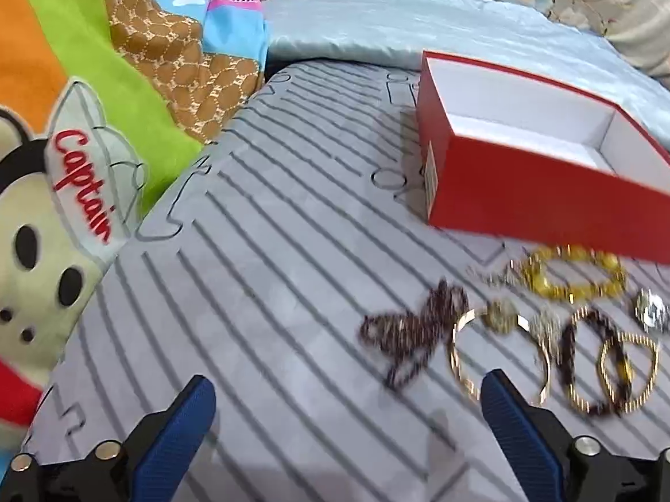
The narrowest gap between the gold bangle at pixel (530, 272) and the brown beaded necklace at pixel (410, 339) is 0.040 metres.
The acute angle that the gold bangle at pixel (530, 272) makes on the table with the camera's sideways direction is 0 degrees.
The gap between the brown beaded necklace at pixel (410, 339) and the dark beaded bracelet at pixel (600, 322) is 0.061 metres.
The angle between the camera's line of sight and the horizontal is 48 degrees.
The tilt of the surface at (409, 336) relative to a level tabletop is 3 degrees.
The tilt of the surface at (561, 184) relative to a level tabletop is 88 degrees.
